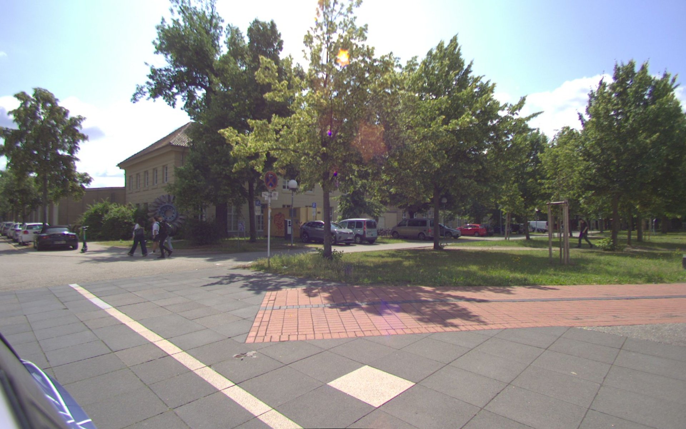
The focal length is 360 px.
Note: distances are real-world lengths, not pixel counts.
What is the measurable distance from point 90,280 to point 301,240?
17.5 metres

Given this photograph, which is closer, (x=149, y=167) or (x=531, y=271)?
(x=531, y=271)

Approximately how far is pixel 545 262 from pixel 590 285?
4840 millimetres

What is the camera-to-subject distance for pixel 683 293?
725cm

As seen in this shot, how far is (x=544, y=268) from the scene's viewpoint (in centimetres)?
1069

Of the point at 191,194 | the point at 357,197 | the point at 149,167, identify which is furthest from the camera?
the point at 149,167

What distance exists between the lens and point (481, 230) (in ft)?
140

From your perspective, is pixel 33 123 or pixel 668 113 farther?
pixel 33 123

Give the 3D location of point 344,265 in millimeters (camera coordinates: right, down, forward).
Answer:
(222, 1538, 10871)

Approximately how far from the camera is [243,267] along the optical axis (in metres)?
11.3

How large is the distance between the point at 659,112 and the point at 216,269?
741 inches

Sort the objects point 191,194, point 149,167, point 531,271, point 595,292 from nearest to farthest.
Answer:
point 595,292, point 531,271, point 191,194, point 149,167

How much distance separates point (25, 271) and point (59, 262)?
265cm

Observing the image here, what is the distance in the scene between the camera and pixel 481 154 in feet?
47.2

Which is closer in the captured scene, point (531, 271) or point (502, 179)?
point (531, 271)

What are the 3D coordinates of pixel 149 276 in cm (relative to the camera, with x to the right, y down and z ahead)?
(-515, 170, 978)

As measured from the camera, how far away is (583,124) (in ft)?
56.8

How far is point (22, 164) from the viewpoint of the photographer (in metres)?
19.9

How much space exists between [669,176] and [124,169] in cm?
4517

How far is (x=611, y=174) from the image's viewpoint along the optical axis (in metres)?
18.5

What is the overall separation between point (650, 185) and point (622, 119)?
3212 millimetres

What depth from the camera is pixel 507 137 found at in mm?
15289

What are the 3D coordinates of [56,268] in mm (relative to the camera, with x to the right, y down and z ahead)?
(-9500, 1807, 12056)
